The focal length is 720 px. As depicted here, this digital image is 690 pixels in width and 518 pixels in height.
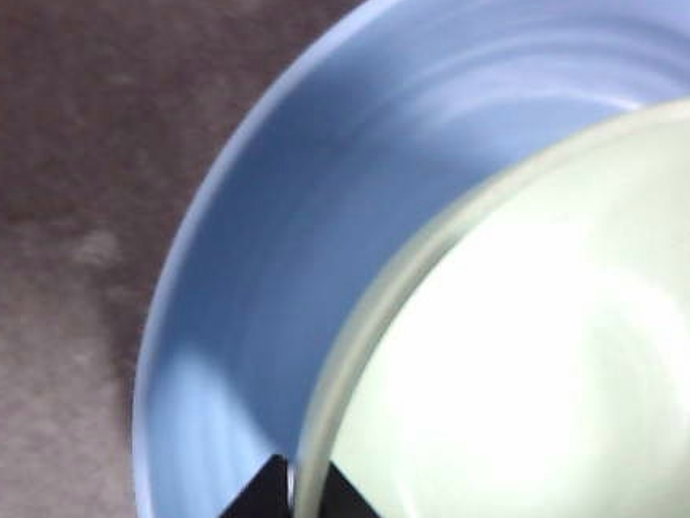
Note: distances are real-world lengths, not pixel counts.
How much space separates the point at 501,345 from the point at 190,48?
0.315 ft

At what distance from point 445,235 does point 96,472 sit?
102mm

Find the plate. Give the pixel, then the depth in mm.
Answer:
[289,207], 153 mm

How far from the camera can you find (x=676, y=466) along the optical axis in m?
0.18

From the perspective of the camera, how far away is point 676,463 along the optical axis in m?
0.18

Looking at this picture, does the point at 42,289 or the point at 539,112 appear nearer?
the point at 42,289

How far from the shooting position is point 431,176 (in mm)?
165

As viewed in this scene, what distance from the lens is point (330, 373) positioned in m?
0.11

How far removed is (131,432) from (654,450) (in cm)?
12.5

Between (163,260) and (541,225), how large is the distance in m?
0.08

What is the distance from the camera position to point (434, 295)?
0.16 metres

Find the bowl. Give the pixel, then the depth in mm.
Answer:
[576, 399], 179 mm

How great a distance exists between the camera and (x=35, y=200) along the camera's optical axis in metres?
0.15

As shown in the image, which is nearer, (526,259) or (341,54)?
(341,54)

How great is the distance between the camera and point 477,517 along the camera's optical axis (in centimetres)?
17.2

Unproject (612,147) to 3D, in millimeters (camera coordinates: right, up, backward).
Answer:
(49, 20, -138)

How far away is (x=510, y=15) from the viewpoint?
0.16 meters

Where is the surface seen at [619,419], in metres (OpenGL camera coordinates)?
(0.067, -0.040, -0.180)
